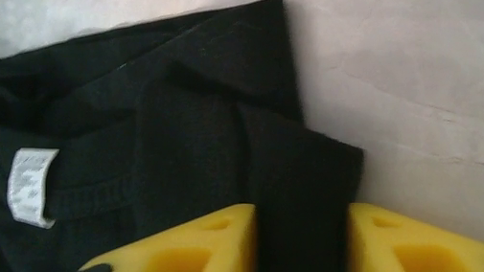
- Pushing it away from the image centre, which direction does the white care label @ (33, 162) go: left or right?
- Left.
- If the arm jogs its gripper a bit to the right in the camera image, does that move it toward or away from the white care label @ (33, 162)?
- Away from.
